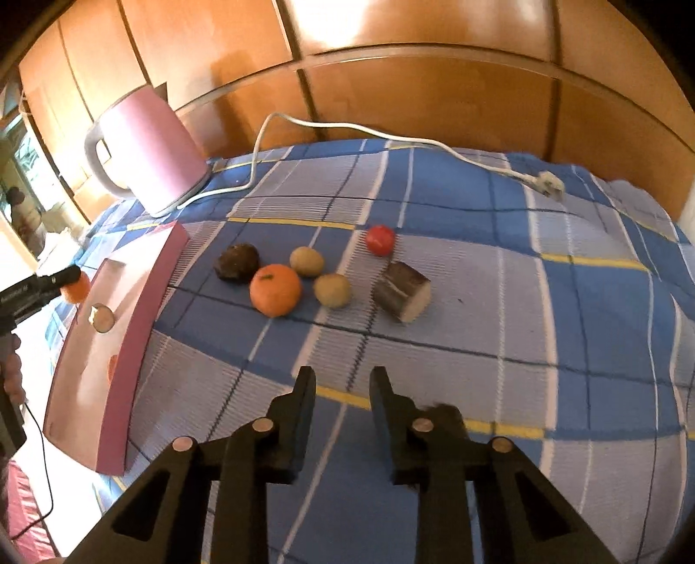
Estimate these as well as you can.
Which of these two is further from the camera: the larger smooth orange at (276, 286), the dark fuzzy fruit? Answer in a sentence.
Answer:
Between the larger smooth orange at (276, 286) and the dark fuzzy fruit, the object deeper in the scene is the dark fuzzy fruit.
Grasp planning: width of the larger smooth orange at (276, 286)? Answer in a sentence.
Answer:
Edge to edge, the larger smooth orange at (276, 286) spans 3.7 cm.
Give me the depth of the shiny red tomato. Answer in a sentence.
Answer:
The shiny red tomato appears at a camera distance of 20.6 cm.
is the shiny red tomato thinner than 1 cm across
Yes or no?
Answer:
No.
